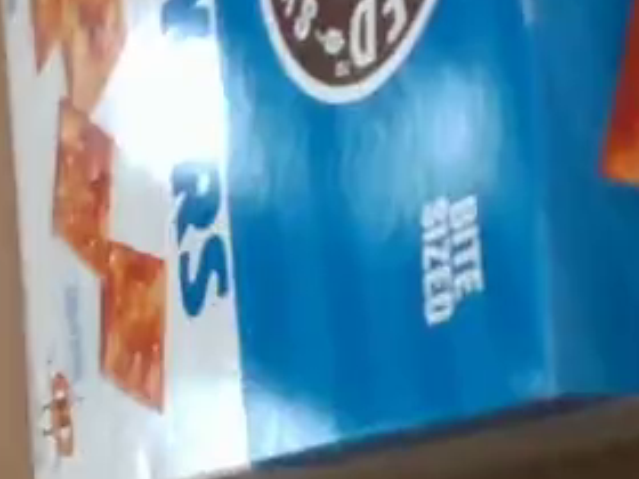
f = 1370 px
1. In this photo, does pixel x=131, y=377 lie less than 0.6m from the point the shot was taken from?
yes
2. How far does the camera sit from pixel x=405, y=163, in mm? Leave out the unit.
156
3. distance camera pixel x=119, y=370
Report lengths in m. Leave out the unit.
0.250
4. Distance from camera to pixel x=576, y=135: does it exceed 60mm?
yes
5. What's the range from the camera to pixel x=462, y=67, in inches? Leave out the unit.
5.8
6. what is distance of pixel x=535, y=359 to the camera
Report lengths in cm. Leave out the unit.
12.8
